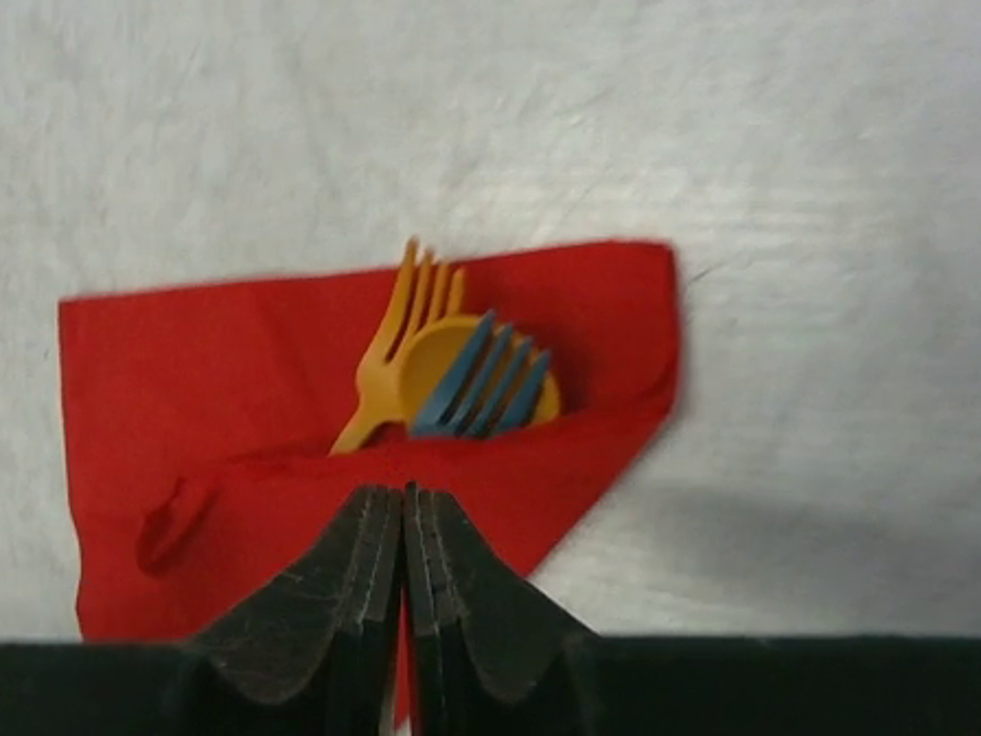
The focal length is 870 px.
width (the blue fork at (467, 408)): 22 millimetres
distance between the blue fork at (467, 408) and the orange fork at (430, 290): 31 millimetres
